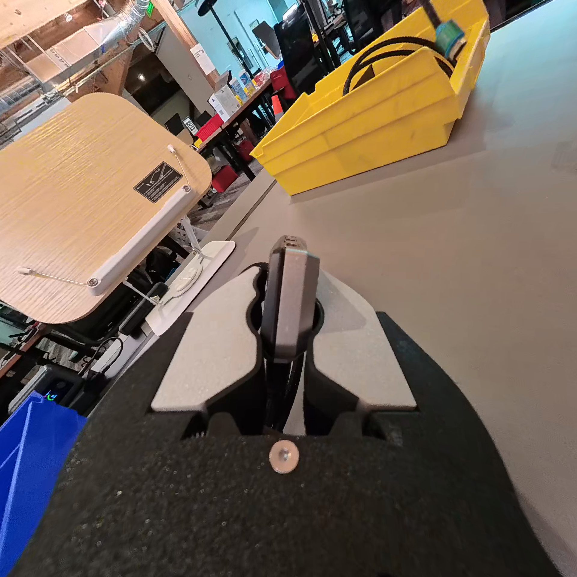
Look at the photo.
the camera and the spot at (410, 146) less than 2.1 feet apart? Answer: yep
the camera and the spot at (161, 264) less than 3.6 feet apart? Answer: nope
the camera and the spot at (288, 81) less than 3.5 feet apart? Answer: nope
the camera and the spot at (269, 170) less than 0.7 feet apart? Answer: nope
the camera and the spot at (257, 29) less than 21 feet apart? Answer: yep
